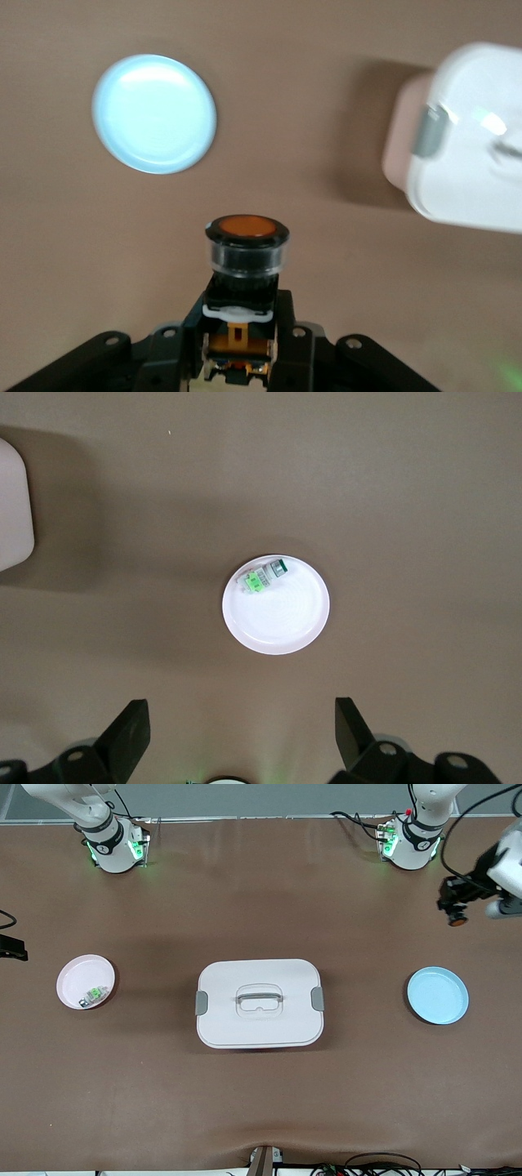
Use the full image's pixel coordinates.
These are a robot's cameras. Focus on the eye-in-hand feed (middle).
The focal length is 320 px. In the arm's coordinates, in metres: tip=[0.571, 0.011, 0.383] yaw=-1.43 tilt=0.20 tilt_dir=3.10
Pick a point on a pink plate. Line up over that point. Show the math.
Pink plate: pixel (276, 605)
Going straight down, the gripper lands at: (262, 554)
Error right in the image ≈ 0.024 m
Error up in the image ≈ -0.090 m
Image right, in the arm's axes = (cos(yaw), sin(yaw)) = (cos(-1.43), sin(-1.43)) = (0.140, -0.990)
Image up, in the arm's axes = (-sin(yaw), cos(yaw)) = (0.990, 0.140)
Move = error right × image right + error up × image up = 0.024 × (0.140, -0.990) + (-0.090) × (0.990, 0.140) = (-0.086, -0.036) m
New position = tip + move = (0.571, 0.011) + (-0.086, -0.036) = (0.485, -0.025) m
Length of the move = √((-0.086)² + (-0.036)²) = 0.093 m
Lined up already (within 0.02 m)? 0.093 ≥ 0.02, so no
